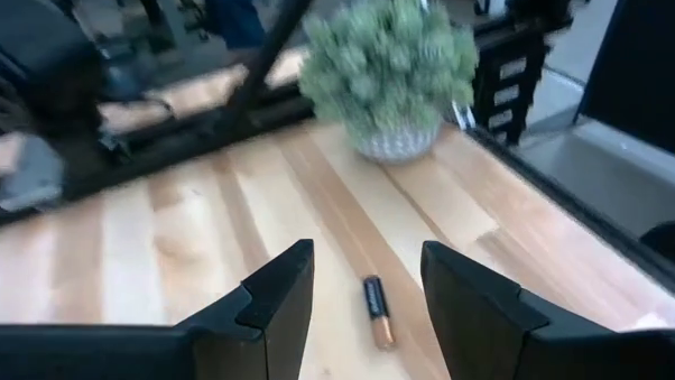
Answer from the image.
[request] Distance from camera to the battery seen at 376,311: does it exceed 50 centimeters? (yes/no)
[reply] No.
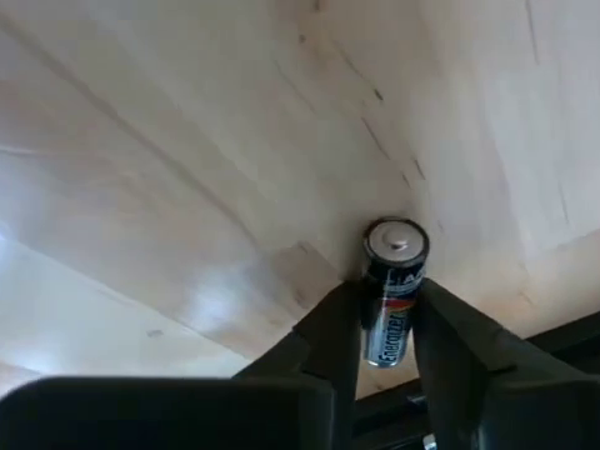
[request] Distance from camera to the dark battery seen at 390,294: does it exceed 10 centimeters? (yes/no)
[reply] No.
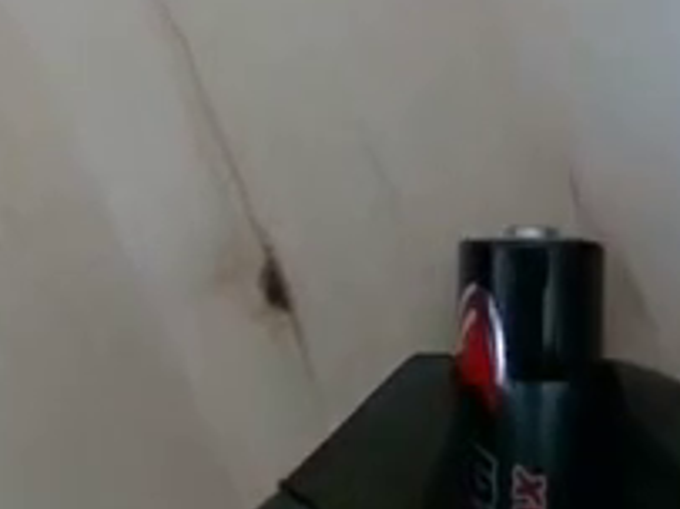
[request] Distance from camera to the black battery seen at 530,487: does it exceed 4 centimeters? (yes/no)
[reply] Yes.
